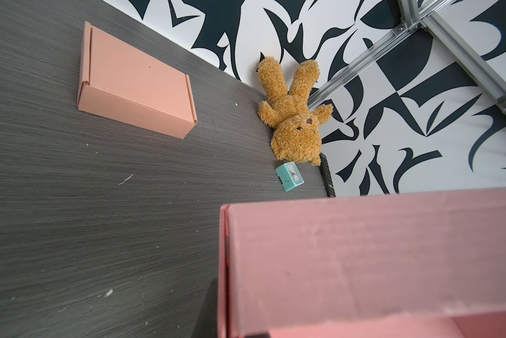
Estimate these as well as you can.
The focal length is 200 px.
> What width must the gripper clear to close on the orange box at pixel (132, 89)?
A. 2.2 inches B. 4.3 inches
B. 4.3 inches
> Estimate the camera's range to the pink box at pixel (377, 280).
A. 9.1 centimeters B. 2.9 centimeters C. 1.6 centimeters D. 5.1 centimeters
D. 5.1 centimeters
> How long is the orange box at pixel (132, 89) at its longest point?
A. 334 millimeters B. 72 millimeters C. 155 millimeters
C. 155 millimeters
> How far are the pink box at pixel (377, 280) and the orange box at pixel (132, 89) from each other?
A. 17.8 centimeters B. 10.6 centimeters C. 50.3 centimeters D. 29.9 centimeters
D. 29.9 centimeters
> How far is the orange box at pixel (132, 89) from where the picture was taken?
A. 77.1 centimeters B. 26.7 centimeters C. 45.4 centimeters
B. 26.7 centimeters
